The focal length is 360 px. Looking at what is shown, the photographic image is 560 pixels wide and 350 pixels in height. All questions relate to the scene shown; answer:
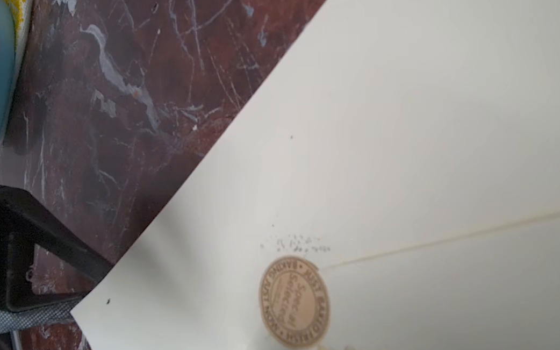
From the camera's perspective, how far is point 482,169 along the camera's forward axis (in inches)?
3.13

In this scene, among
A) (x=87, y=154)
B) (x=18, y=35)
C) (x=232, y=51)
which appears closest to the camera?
(x=232, y=51)

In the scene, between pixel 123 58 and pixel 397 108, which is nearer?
pixel 397 108

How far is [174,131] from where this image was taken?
0.15 meters

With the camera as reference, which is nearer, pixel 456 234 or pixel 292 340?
pixel 456 234

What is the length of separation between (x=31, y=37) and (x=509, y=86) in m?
0.36

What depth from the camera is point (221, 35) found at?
138mm

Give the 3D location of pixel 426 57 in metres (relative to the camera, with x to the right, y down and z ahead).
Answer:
(0.034, -0.025, 0.089)

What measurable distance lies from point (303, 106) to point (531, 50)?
0.05 metres

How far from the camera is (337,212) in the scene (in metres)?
0.10

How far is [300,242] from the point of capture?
105mm

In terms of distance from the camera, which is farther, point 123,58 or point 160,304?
point 123,58

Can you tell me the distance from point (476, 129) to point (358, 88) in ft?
0.10

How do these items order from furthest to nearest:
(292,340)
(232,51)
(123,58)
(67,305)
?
(123,58) > (67,305) > (232,51) > (292,340)

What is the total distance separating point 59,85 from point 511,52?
27.2cm

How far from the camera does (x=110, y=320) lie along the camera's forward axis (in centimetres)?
16.4

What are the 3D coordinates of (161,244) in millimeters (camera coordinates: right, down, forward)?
(-51, 28, 149)

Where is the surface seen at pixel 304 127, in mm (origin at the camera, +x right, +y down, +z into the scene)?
(7, -13, 109)

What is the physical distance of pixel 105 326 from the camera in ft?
0.54

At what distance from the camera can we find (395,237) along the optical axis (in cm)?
8.9

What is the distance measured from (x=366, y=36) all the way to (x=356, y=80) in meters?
0.01

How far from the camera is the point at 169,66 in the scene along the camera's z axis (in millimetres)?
160
